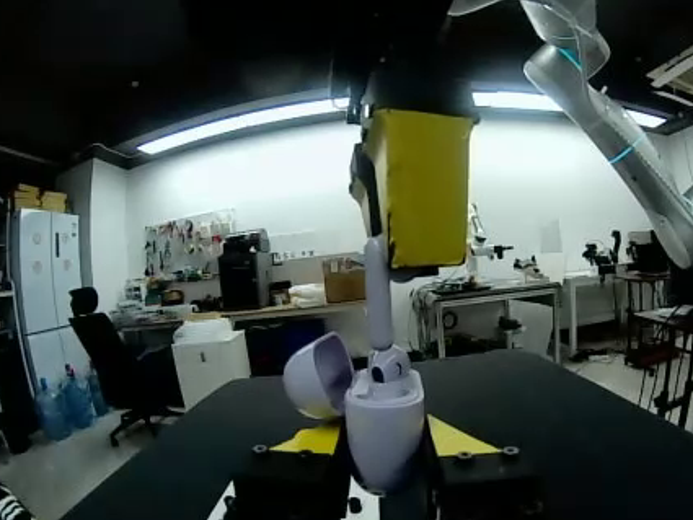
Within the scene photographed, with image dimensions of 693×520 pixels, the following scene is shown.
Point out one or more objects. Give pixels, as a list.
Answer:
- lid (315, 374)
- white earbud (392, 365)

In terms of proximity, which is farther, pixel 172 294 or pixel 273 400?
pixel 172 294

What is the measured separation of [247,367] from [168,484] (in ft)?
7.245

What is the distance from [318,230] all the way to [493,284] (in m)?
1.631

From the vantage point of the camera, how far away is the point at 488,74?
9.176ft

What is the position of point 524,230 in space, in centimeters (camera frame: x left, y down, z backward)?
(-170.0, -31.2, -300.6)

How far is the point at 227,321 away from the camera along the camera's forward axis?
2295 millimetres

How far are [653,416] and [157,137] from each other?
371.5 cm

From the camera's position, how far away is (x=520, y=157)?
3.076 metres

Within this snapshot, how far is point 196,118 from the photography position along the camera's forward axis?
3027 mm

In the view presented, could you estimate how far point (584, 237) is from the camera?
9.595 feet

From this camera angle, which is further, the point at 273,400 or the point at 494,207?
the point at 494,207

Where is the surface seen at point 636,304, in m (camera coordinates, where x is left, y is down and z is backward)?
(-2.728, 0.360, -2.389)

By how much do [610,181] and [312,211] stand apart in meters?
3.248

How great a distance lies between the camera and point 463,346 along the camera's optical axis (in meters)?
2.678

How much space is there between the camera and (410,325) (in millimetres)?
3097

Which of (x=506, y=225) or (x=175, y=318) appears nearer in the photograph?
(x=175, y=318)

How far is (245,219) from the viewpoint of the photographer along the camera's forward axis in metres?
3.297
